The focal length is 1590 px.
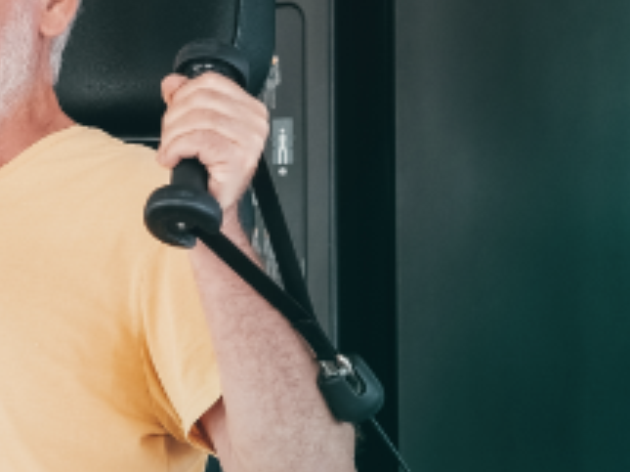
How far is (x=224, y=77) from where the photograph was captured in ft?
3.32

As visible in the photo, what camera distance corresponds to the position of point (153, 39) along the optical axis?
52.6 inches

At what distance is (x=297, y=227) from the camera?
66.5 inches

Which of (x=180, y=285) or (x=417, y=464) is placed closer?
(x=180, y=285)

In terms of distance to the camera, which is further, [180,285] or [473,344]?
[473,344]

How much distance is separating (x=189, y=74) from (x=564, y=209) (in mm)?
576

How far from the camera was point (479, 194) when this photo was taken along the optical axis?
1.56 meters

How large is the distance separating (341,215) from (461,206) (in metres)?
0.15

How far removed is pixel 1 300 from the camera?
1274mm

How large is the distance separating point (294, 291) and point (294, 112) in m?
0.64

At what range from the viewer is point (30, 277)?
1277 mm

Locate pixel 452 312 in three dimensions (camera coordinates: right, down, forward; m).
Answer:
(0.13, 0.07, 1.58)

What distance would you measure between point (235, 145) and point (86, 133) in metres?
0.39

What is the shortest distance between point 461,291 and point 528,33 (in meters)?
0.26

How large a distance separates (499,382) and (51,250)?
493 millimetres

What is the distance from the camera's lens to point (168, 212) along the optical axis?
0.92 m

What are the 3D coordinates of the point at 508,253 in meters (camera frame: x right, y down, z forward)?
(0.18, 0.02, 1.54)

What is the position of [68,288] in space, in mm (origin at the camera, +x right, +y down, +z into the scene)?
(-198, 42, 1268)

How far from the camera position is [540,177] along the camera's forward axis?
1.52 meters

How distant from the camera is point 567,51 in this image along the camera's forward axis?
1.50 meters
